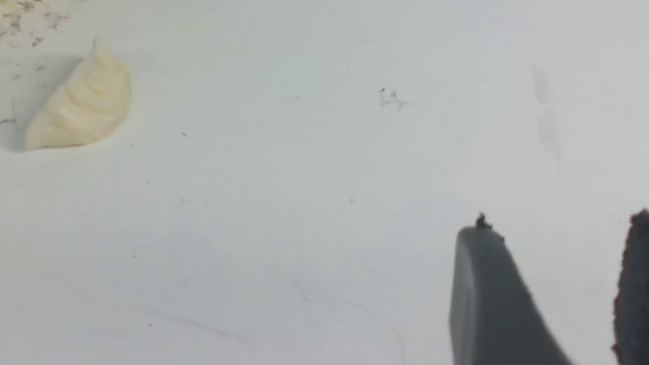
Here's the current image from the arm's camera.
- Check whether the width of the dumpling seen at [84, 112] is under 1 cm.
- Nope.
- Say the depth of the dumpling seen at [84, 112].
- Approx. 29.4 cm.
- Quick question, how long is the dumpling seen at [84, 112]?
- Approx. 4.4 cm.
